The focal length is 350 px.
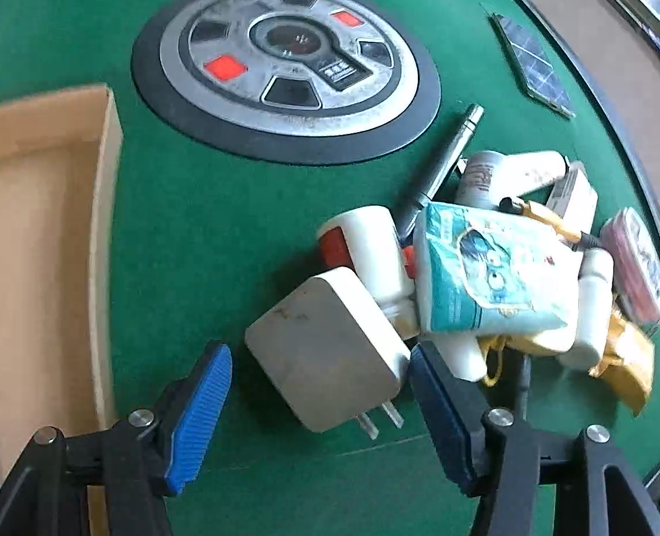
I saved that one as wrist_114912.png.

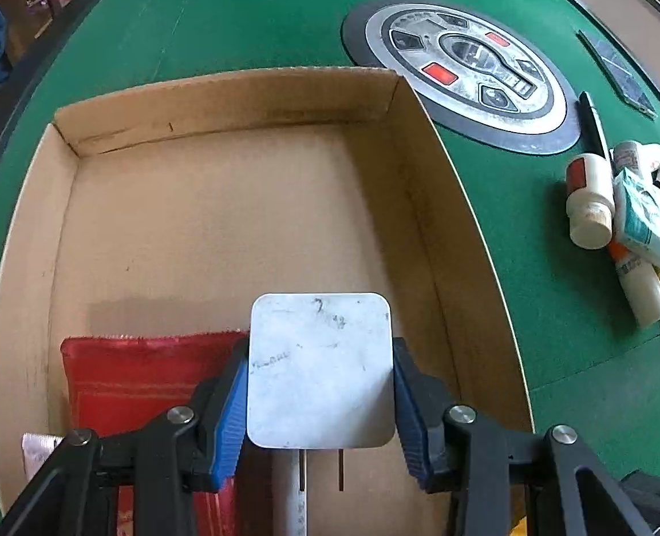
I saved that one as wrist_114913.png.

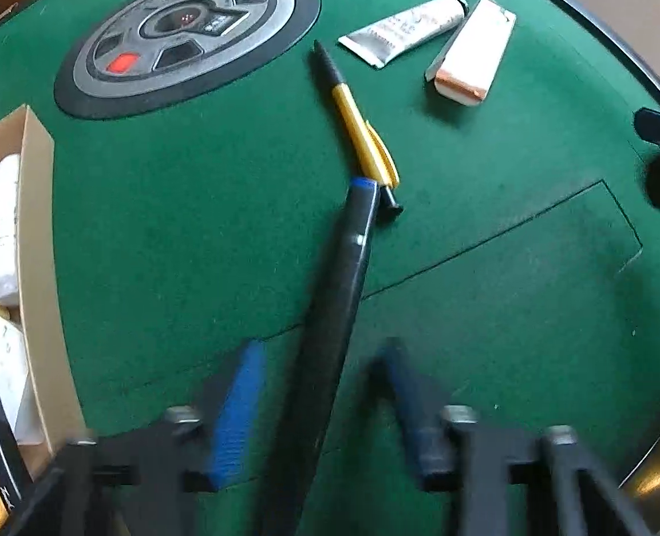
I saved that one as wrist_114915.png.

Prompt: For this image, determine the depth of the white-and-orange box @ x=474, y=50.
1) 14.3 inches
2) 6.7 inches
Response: 2

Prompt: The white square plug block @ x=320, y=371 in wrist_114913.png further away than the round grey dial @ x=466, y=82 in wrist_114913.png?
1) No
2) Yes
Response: 1

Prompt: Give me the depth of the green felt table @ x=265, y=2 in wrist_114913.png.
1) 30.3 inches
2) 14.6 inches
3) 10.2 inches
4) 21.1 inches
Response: 3

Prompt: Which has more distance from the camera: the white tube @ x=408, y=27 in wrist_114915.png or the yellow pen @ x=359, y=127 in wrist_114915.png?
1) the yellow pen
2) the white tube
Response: 2

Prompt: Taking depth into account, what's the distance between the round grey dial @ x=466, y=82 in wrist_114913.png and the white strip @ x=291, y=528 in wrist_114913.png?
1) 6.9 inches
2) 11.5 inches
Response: 2

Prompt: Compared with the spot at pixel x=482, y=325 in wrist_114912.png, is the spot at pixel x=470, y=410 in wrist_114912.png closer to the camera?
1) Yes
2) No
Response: 1

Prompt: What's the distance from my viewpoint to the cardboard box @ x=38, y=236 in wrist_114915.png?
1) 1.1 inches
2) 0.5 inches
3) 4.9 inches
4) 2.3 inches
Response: 3

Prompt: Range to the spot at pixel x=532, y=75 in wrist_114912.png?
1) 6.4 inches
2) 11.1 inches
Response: 2

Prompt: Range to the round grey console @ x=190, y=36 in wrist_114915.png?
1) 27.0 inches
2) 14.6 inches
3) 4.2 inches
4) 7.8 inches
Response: 4

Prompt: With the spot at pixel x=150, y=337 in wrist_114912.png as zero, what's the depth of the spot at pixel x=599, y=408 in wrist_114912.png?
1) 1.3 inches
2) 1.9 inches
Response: 2

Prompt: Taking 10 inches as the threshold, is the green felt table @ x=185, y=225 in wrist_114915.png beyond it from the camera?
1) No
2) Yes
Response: 1

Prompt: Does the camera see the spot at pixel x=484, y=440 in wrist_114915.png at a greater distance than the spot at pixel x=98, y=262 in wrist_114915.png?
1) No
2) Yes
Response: 1

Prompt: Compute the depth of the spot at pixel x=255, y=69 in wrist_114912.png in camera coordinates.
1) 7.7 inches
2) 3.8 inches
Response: 1

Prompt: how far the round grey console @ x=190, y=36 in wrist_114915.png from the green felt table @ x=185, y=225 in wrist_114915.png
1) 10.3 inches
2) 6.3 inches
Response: 2

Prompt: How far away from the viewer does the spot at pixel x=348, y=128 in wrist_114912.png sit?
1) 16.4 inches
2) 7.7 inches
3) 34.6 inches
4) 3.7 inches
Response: 2

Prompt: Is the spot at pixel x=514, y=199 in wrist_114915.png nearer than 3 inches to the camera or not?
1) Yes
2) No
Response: 2

